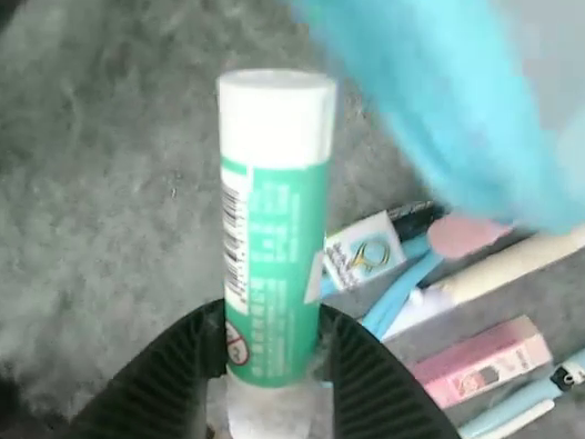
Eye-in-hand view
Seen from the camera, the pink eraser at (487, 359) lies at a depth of 206 millimetres.
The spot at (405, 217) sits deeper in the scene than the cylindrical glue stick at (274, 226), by 95 millimetres.
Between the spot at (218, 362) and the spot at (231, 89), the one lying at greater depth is the spot at (218, 362).
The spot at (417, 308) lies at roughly 205 millimetres from the camera.
